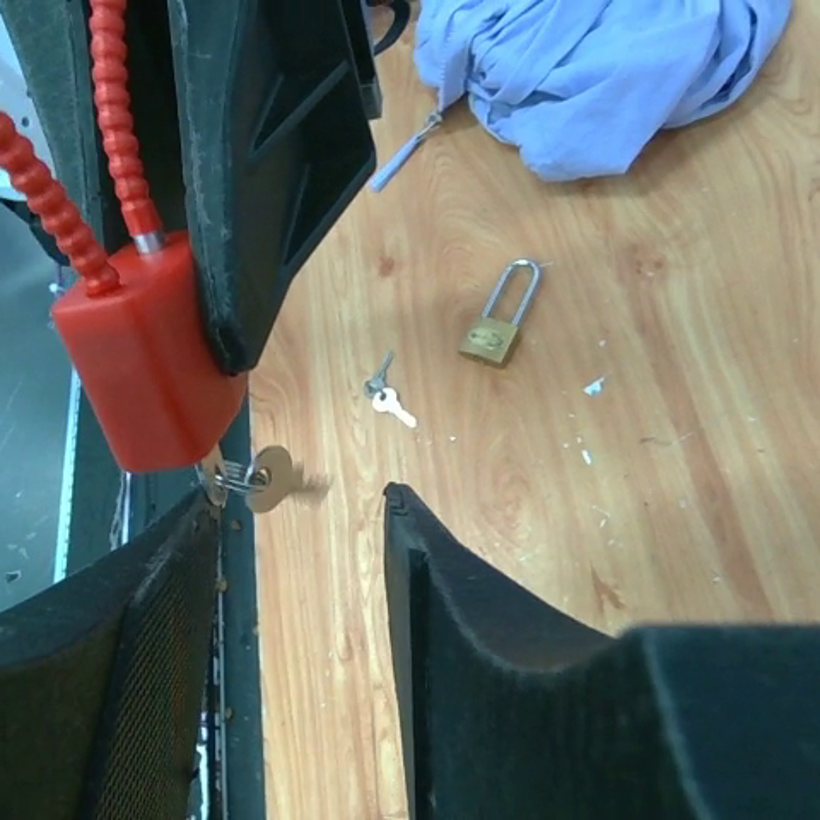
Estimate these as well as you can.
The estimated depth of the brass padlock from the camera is 44.9 cm.
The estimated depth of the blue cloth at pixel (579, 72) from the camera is 44.1 cm.
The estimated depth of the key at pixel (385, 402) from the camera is 47.4 cm.
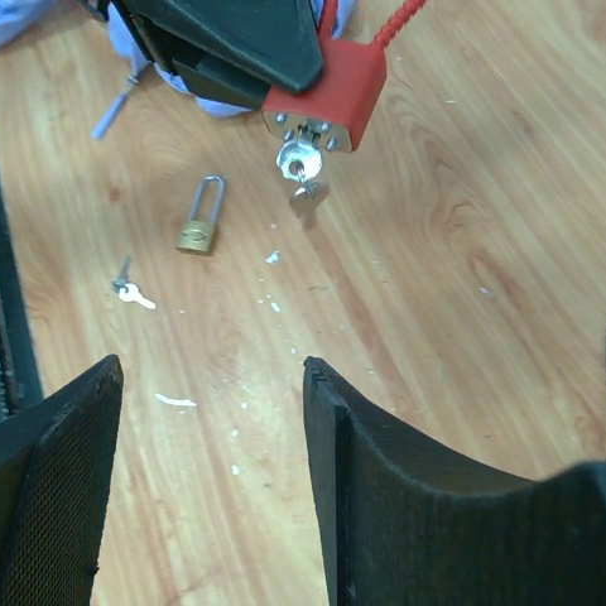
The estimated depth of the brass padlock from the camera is 45.7 cm.
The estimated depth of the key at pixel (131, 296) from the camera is 46.9 cm.
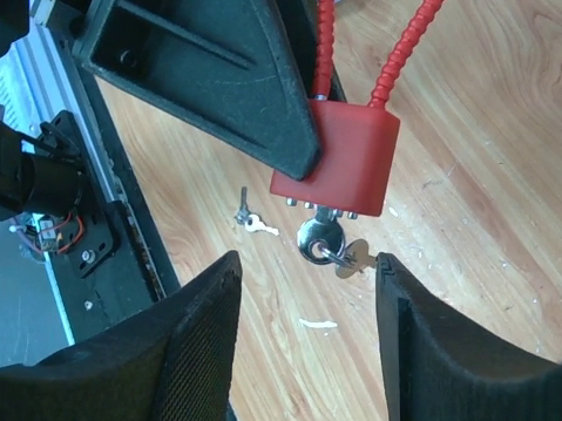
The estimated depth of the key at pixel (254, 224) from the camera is 44.1 cm.
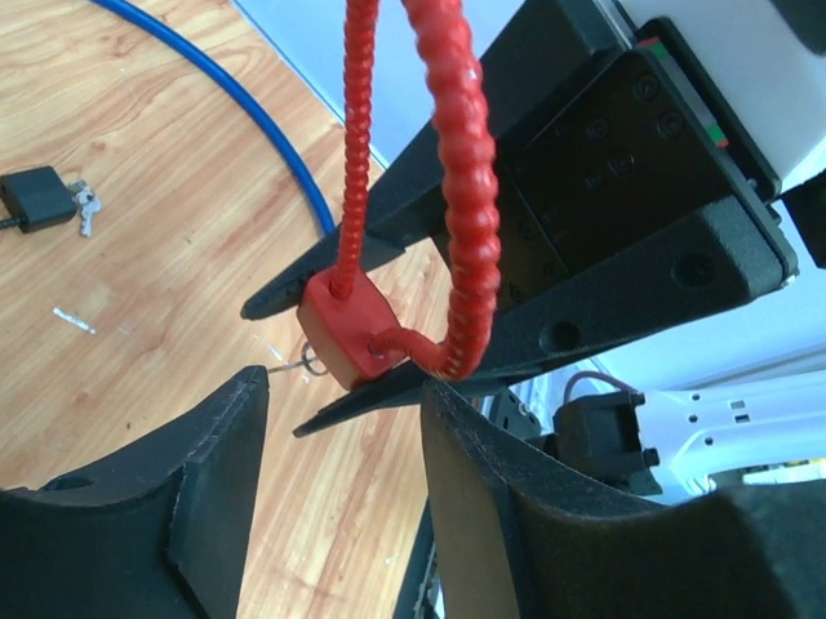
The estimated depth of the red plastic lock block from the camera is 15.4 cm.
